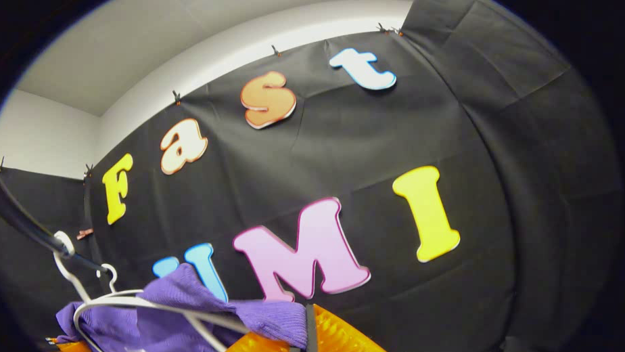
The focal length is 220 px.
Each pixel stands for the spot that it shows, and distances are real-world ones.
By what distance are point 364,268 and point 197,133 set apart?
77.7cm

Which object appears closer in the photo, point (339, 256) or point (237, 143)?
point (339, 256)

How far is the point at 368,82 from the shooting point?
720 millimetres

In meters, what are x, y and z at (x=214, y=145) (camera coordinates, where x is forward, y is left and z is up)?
(0.704, 0.340, 0.132)

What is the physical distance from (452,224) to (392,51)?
0.85 meters

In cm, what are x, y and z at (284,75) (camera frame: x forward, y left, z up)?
(77.8, 10.4, 46.0)

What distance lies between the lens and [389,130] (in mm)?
643

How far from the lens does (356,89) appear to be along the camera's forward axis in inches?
28.09

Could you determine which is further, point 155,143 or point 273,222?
point 155,143

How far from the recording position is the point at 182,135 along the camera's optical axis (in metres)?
0.74

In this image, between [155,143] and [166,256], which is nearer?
[166,256]

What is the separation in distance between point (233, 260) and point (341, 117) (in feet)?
1.99

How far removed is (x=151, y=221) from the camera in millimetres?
640

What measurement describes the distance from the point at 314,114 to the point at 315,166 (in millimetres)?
213

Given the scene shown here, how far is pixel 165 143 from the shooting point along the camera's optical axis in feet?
2.43

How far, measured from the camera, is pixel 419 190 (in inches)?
21.90

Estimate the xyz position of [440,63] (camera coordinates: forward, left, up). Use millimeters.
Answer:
(696, -548, 574)

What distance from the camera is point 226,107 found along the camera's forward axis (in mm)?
761

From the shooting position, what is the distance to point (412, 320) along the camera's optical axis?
448mm

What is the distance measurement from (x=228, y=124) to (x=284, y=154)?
0.877 feet

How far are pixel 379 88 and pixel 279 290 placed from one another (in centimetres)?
82.0
